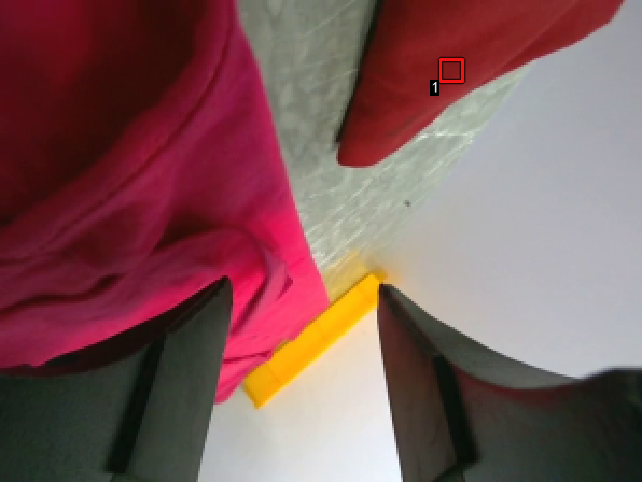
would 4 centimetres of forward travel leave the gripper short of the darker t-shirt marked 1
yes
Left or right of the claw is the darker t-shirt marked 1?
right
